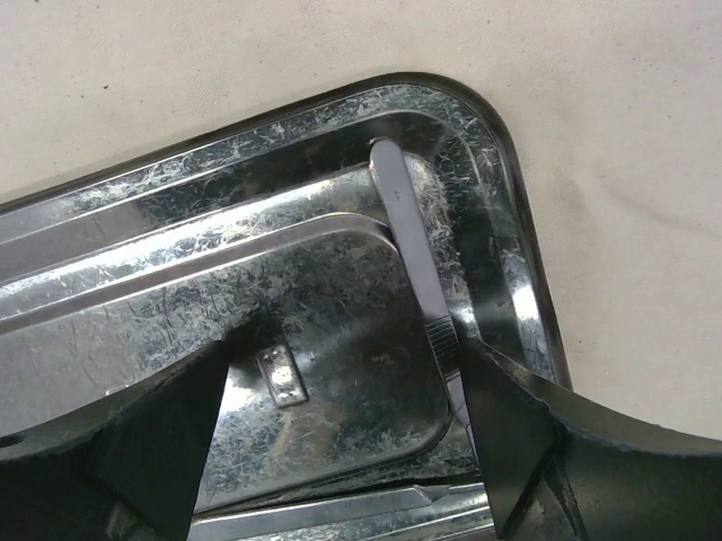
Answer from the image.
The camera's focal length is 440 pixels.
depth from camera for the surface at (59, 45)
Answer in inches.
5.2 in
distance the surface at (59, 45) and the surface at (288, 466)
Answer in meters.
0.157 m
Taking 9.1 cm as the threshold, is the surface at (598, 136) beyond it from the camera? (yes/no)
yes
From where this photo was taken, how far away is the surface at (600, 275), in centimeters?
14.4 cm
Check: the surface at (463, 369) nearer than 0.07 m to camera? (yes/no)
no
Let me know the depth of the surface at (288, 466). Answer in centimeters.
16.1 cm
